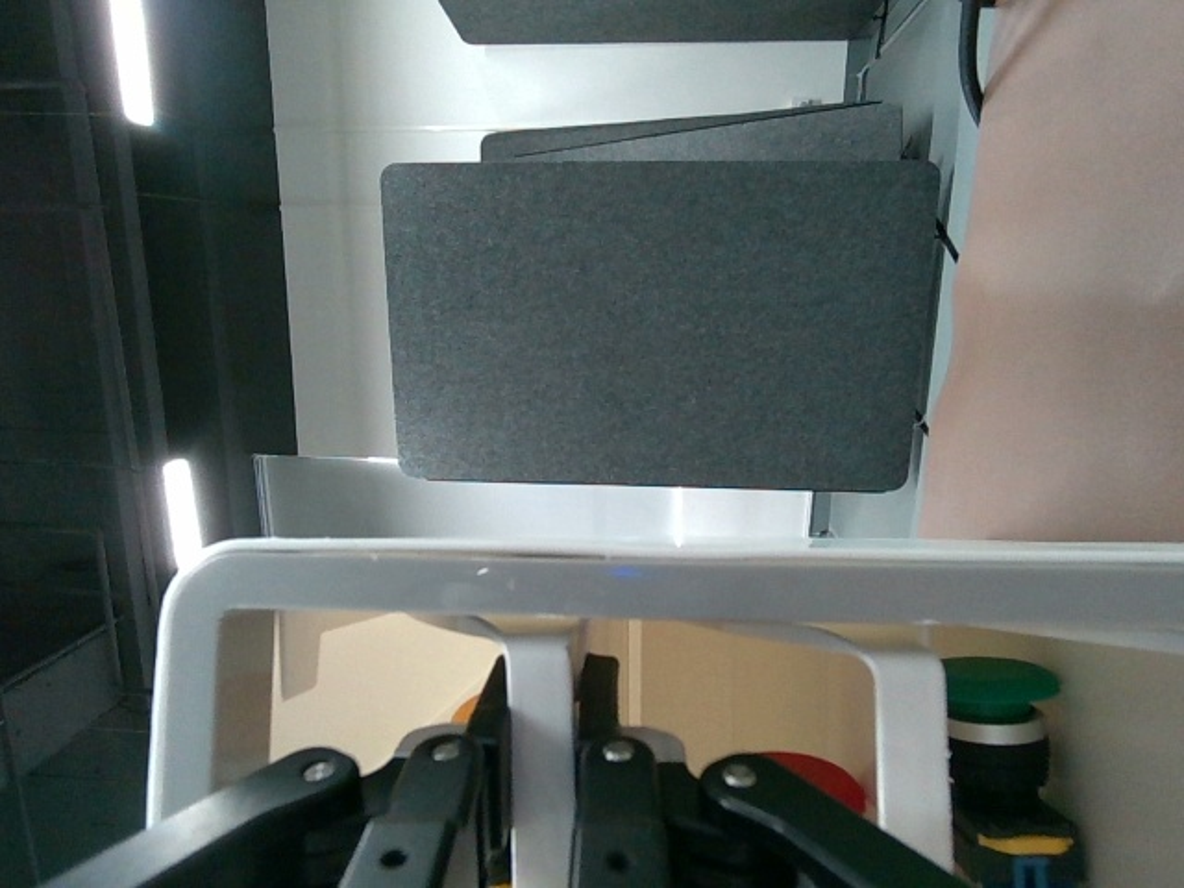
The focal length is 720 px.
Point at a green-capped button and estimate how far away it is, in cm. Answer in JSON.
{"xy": [988, 689], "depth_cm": 19.9}
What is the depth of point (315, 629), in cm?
16.2
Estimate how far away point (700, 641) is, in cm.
19.3
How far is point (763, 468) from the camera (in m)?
2.61
